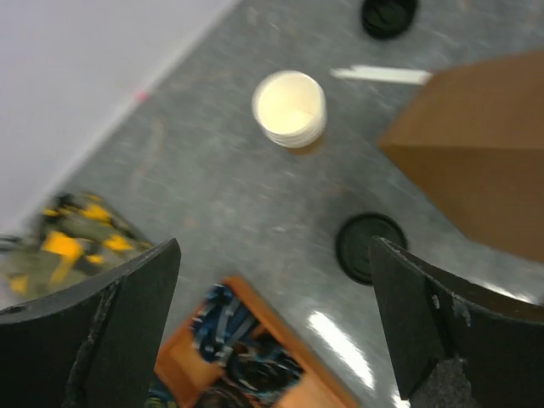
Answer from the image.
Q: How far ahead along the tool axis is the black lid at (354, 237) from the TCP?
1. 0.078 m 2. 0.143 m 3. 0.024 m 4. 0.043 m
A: 2
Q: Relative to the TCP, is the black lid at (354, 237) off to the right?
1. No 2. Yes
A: 2
